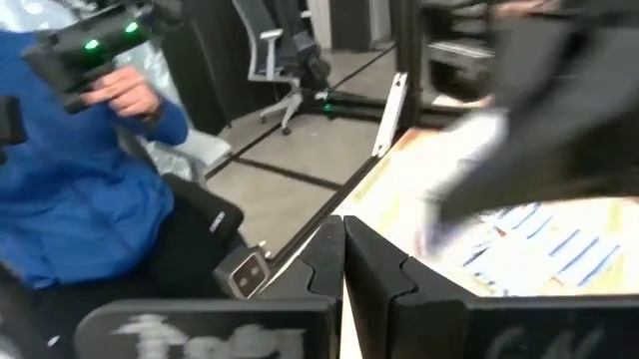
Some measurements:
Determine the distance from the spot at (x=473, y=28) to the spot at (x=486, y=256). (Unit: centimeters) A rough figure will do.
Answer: Around 26 centimeters
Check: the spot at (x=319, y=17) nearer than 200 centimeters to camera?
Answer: No
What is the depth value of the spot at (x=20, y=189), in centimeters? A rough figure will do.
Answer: Around 60 centimeters
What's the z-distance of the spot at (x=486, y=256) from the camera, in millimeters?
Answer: Around 343 millimeters
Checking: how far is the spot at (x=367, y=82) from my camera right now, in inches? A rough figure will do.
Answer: Around 127 inches
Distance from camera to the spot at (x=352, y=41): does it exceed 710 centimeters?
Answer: No
